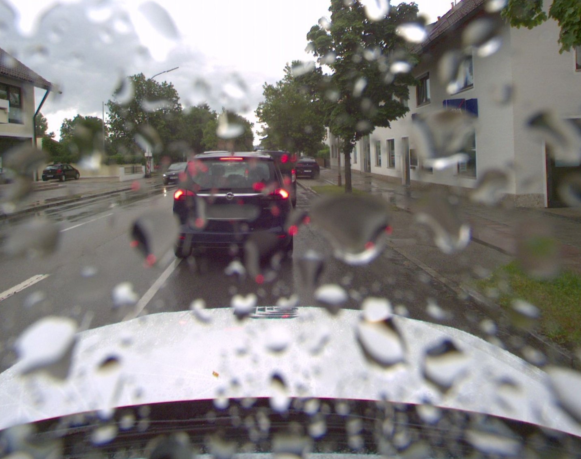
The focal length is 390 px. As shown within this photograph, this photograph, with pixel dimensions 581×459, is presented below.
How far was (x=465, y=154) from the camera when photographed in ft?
45.0

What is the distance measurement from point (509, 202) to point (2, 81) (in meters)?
24.2

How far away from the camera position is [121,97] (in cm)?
3963

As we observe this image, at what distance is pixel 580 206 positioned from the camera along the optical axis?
437 inches

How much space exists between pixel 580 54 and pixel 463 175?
15.3ft

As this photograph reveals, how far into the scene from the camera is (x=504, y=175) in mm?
11370

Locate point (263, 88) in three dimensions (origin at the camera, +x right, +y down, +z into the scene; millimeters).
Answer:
(-3089, -15463, 41768)

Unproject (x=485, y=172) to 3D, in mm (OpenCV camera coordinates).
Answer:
(5867, -1789, 12367)

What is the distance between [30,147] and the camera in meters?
22.3

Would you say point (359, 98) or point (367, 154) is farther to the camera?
point (367, 154)

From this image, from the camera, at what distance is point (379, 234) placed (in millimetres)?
7995

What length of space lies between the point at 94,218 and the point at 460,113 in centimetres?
1139

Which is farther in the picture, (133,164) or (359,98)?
(133,164)

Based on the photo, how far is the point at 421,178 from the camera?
17.7 m

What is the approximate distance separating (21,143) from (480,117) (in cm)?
2446

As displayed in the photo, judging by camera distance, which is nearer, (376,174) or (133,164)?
(376,174)

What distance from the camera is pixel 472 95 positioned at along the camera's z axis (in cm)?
1255

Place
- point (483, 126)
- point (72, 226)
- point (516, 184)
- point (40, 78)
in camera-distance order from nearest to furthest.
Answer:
point (72, 226), point (516, 184), point (483, 126), point (40, 78)

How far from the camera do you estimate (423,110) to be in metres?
16.8

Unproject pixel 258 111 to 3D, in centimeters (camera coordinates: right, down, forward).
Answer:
(-343, -1210, 3942)

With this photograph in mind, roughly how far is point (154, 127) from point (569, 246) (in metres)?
40.2

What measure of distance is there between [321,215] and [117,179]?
26.3 metres

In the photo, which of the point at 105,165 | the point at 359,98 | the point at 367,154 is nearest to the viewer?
the point at 359,98
